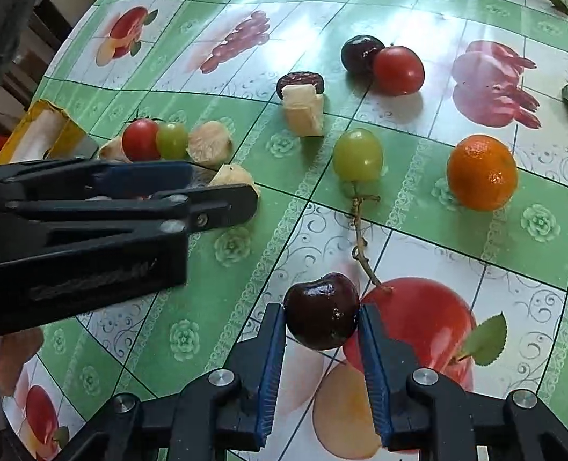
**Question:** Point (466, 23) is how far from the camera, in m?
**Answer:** 0.193 m

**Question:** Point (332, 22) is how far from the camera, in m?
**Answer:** 0.233 m

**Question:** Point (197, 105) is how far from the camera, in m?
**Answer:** 0.239 m

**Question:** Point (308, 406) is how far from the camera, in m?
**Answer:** 0.136 m

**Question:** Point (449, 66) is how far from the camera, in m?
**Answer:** 0.182 m

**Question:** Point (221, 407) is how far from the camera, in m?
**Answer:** 0.070 m

